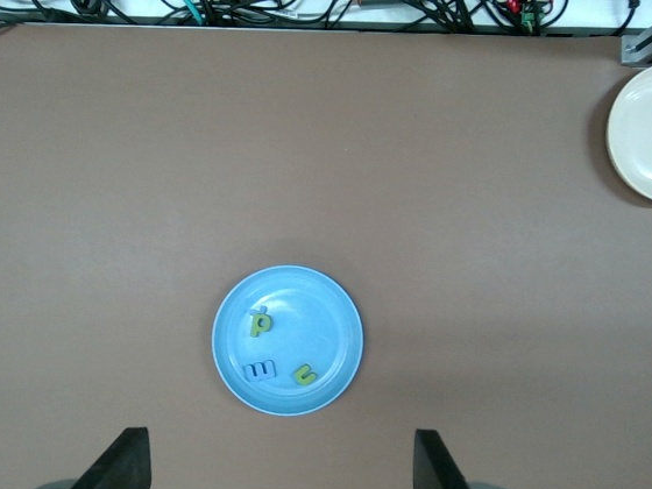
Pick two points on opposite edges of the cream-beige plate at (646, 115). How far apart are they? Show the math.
True span ~ 17.0 cm
Opposite edges: (642, 71), (642, 195)
Span in the image = 195 - 71 = 124 px
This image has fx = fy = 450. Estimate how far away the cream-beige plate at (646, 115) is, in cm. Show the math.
Depth = focal length * true span / span in the image = 450 * 17.0 / 124 = 61.7 cm
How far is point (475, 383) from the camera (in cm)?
63.4
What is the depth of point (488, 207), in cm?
63.8
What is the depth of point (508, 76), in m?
0.642
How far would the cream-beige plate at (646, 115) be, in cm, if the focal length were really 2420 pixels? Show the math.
Depth = focal length * true span / span in the image = 2420 * 17.0 / 124 = 331.8 cm
